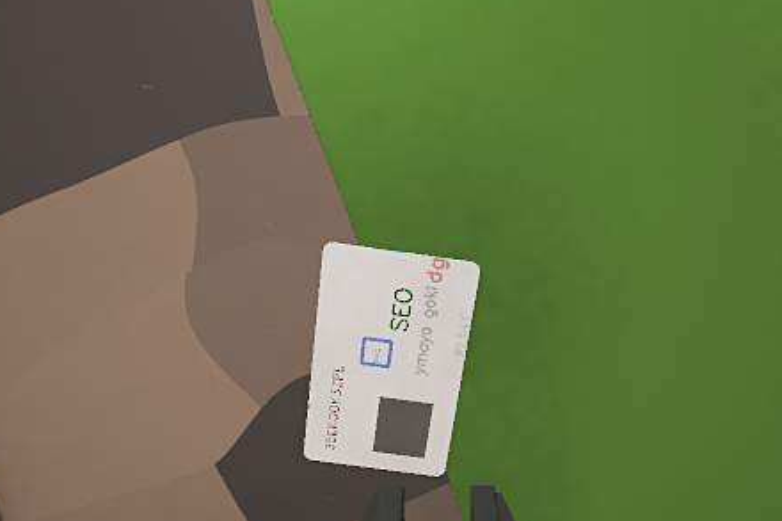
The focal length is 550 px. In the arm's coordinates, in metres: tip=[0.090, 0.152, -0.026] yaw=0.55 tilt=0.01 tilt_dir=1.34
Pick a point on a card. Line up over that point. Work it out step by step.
Card: at (388, 358)
Spot straight below the gripper: (435, 385)
Offset right in the image ≈ -0.017 m
Offset up in the image ≈ 0.010 m
Image right, in the arm's axes = (cos(yaw), sin(yaw)) = (cos(0.55), sin(0.55)) = (0.853, 0.523)
Image up, in the arm's axes = (-sin(yaw), cos(yaw)) = (-0.523, 0.853)
Move = offset right × image right + offset up × image up = -0.017 × (0.853, 0.523) + 0.010 × (-0.523, 0.853) = (-0.020, 0.000) m
Target = tip + move = (0.090, 0.152) + (-0.020, 0.000) = (0.070, 0.152) m
Length of the move = √((-0.020)² + 0.000²) = 0.02000 m
Lined up before moving (within 0.02 m)? 0.02000 ≥ 0.02, so no
